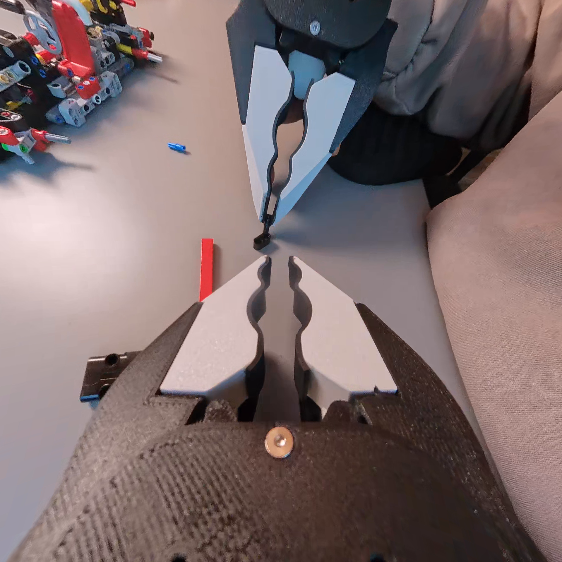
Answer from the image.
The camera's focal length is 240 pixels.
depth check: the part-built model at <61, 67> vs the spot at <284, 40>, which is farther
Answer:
Probably the part-built model at <61, 67>.
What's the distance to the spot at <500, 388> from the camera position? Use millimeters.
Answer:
About 143 millimeters.
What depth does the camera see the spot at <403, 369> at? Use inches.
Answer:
Estimated at 2.8 inches.
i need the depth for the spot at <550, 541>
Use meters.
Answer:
0.118 meters.
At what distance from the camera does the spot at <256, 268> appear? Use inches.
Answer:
Somewhere near 4.7 inches.
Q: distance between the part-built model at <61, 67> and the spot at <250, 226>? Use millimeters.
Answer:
Roughly 211 millimeters.
